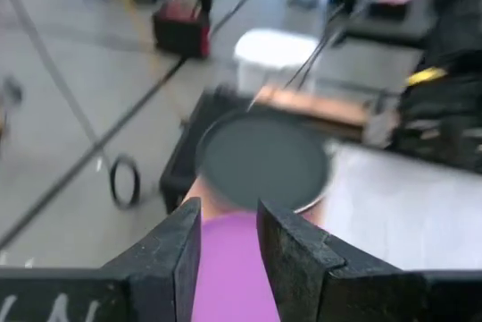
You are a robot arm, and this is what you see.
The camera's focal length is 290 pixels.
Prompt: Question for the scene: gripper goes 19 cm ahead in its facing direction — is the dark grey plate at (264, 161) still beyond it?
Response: yes

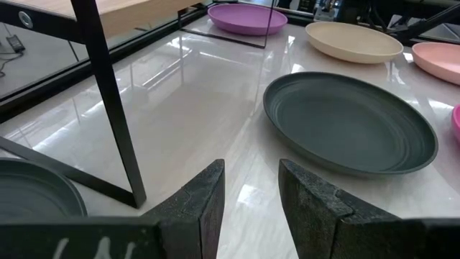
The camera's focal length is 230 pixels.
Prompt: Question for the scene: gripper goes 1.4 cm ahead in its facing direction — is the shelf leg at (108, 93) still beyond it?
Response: yes

